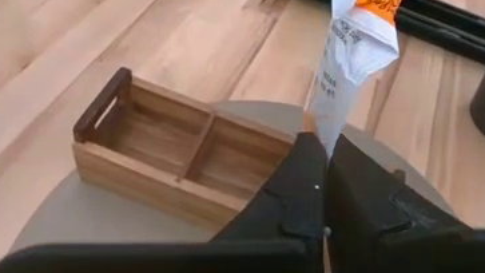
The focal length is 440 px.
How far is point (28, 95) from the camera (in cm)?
38.9
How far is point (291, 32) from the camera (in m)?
0.519
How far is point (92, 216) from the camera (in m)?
0.330
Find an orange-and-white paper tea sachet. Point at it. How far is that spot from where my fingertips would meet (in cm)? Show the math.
Where the fingertips would meet: at (320, 153), depth ≈ 10.9 cm
Orange-and-white paper tea sachet: at (360, 50), depth ≈ 9.4 cm
Forward = object depth − fingertip depth = 9.4 − 10.9 = -1.5 cm
Right of the fingertips ≈ 0.7 cm
Down from the fingertips ≈ -2.5 cm
Distance = √(forward² + right² + down²) = √((-1.5)² + 0.7² + (-2.5)²) = 3.0 cm
